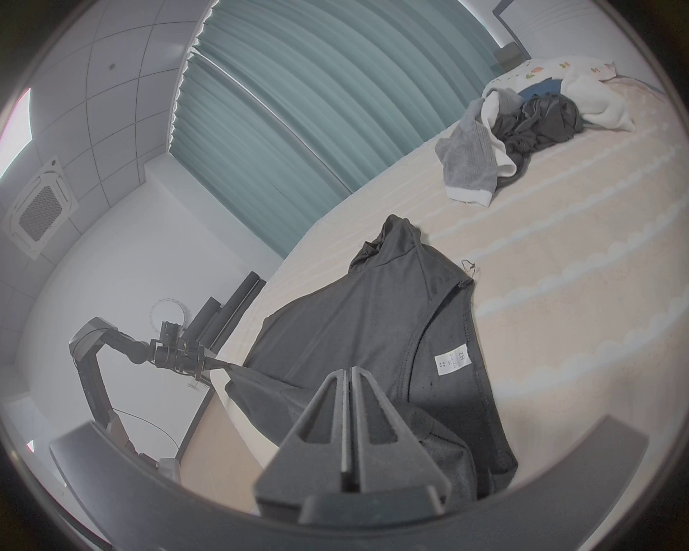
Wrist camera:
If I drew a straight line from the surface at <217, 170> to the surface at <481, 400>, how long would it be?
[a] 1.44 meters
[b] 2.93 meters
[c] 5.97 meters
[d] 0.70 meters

[b]

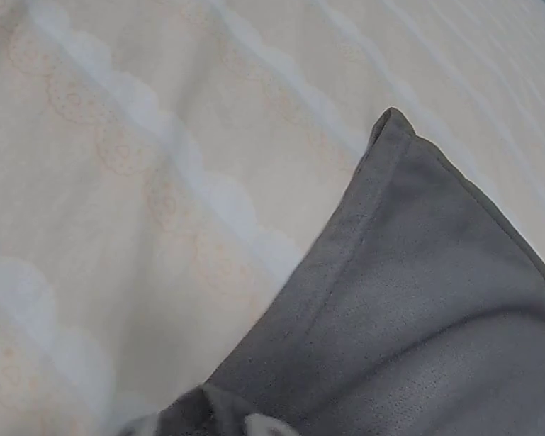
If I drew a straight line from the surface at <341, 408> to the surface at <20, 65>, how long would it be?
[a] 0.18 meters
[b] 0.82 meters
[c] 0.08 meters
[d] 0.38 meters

[a]

